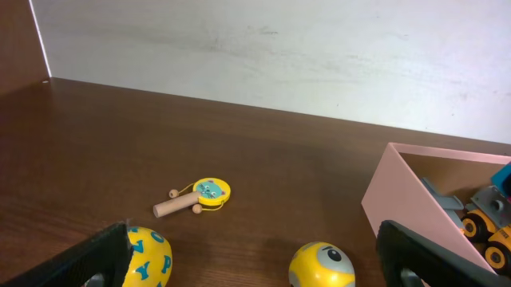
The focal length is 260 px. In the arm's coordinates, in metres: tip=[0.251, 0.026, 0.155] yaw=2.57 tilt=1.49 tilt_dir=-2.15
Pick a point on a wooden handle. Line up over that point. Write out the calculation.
Wooden handle: pixel (174, 204)
Going straight down, the gripper lands: below the image
Gap right in the image ≈ -0.079 m
Gap up in the image ≈ 0.162 m
Image right, in the arm's axes = (cos(yaw), sin(yaw)) = (cos(2.57), sin(2.57)) = (-0.841, 0.541)
Image up, in the arm's axes = (-sin(yaw), cos(yaw)) = (-0.541, -0.841)
Move = gap right × image right + gap up × image up = -0.079 × (-0.841, 0.541) + 0.162 × (-0.541, -0.841) = (-0.021, -0.179) m
Goal = tip + move = (0.251, 0.026) + (-0.021, -0.179) = (0.230, -0.153) m
Distance to move = √((-0.021)² + (-0.179)²) = 0.180 m
Already lined up (within 0.02 m)? 0.180 ≥ 0.02, so no
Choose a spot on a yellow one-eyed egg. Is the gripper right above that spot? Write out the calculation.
Yellow one-eyed egg: pixel (322, 266)
Going straight down, the gripper lands: below the image
Gap right in the image ≈ 0.070 m
Gap up in the image ≈ 0.069 m
Image right, in the arm's axes = (cos(yaw), sin(yaw)) = (cos(2.57), sin(2.57)) = (-0.841, 0.541)
Image up, in the arm's axes = (-sin(yaw), cos(yaw)) = (-0.541, -0.841)
Move = gap right × image right + gap up × image up = 0.070 × (-0.841, 0.541) + 0.069 × (-0.541, -0.841) = (-0.096, -0.020) m
Goal = tip + move = (0.251, 0.026) + (-0.096, -0.020) = (0.155, 0.006) m
Distance to move = √((-0.096)² + (-0.020)²) = 0.098 m
Lined up (within 0.02 m)? 0.098 ≥ 0.02, so no
